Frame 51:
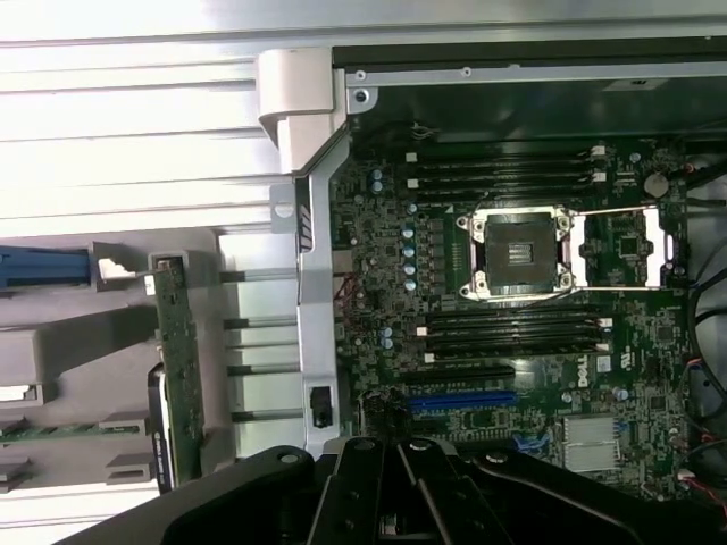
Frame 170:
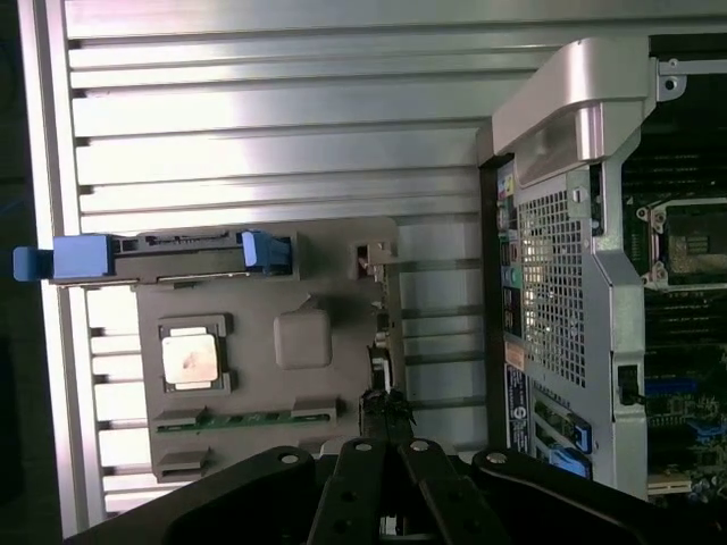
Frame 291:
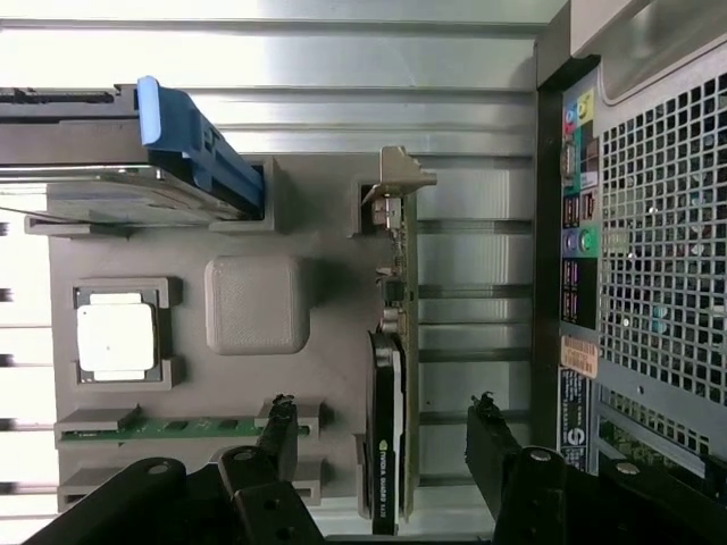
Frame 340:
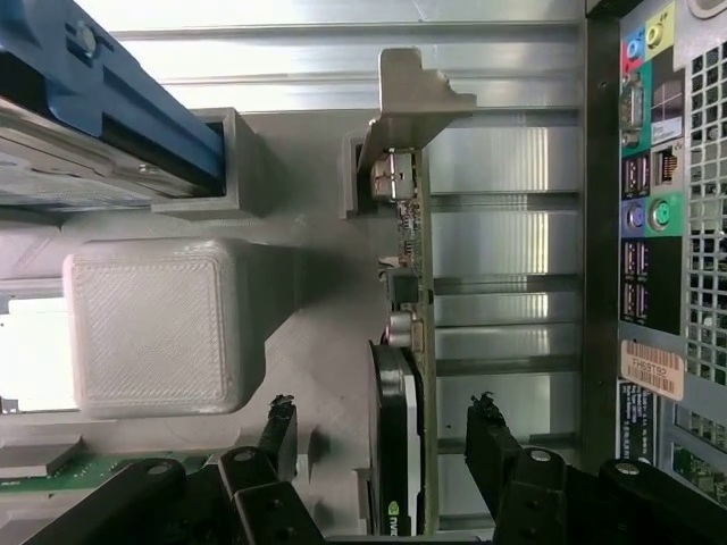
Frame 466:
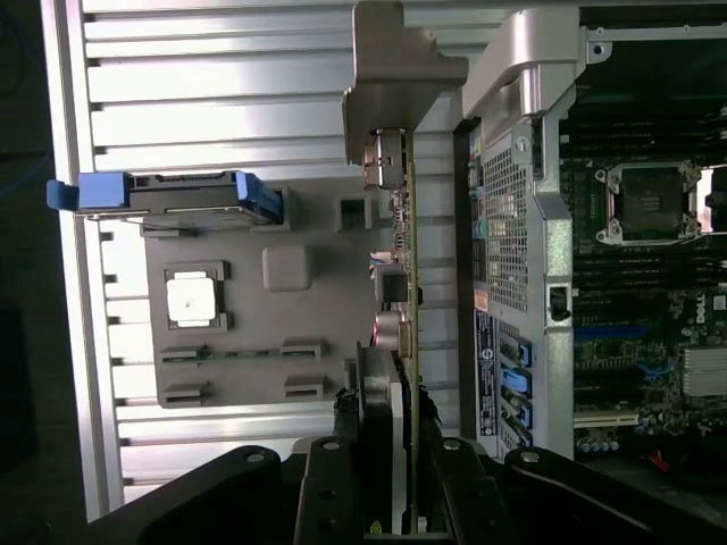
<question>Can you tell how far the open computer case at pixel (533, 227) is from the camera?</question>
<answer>26.8 cm</answer>
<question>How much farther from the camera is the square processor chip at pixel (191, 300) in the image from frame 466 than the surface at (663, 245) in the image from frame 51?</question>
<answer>8.5 cm</answer>
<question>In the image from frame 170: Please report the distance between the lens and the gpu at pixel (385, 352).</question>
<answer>30.4 cm</answer>
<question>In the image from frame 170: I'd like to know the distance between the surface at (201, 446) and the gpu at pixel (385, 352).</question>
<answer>18.6 cm</answer>
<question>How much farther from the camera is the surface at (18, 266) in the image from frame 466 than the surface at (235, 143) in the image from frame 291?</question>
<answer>111.5 cm</answer>
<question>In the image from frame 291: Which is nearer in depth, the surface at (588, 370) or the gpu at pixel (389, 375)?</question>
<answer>the gpu at pixel (389, 375)</answer>
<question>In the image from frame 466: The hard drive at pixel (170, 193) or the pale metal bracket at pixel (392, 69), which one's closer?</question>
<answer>the pale metal bracket</answer>
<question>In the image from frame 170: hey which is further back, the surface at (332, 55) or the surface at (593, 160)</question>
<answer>the surface at (332, 55)</answer>
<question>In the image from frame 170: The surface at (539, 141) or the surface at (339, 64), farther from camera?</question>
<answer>the surface at (339, 64)</answer>
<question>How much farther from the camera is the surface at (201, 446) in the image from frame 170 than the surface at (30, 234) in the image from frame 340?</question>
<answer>16.9 cm</answer>
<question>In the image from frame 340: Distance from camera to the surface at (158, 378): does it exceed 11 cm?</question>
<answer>no</answer>
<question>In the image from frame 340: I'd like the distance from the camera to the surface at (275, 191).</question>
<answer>20.5 cm</answer>
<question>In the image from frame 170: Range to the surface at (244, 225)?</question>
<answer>37.3 cm</answer>
